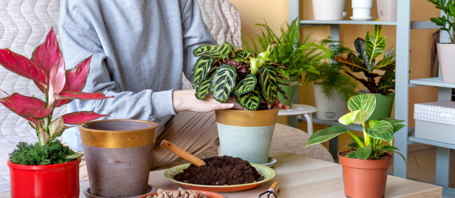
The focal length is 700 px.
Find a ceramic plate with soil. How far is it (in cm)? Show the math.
Position in the image: (222, 175)
Edge pixels: (164, 175), (274, 174)
Apparent span = sqrt((274 - 164)**2 + (175 - 174)**2) = 110 px
True span ~ 23.9 cm
Depth = focal length * true span / apparent span = 700 * 23.9 / 110 = 152.1 cm
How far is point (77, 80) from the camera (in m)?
1.334
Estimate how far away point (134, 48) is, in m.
1.962
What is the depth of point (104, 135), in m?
1.379
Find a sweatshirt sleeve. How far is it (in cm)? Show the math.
Position in the image: (104, 82)
Edge pixels: (59, 28), (158, 121)
Apparent span = sqrt((158 - 59)**2 + (121 - 28)**2) = 136 px
True span ~ 34.7 cm
Depth = focal length * true span / apparent span = 700 * 34.7 / 136 = 178.6 cm
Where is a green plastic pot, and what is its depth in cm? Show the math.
Position in the image: (381, 104)
Edge pixels: (361, 90), (390, 113)
Apparent span = sqrt((390 - 361)**2 + (113 - 90)**2) = 37 px
True span ~ 15.6 cm
Depth = focal length * true span / apparent span = 700 * 15.6 / 37 = 295.1 cm
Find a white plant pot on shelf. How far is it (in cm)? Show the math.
Position in the image: (328, 105)
Edge pixels: (314, 92), (340, 116)
Apparent span = sqrt((340 - 314)**2 + (116 - 92)**2) = 35 px
True span ~ 16.5 cm
Depth = focal length * true span / apparent span = 700 * 16.5 / 35 = 330.0 cm
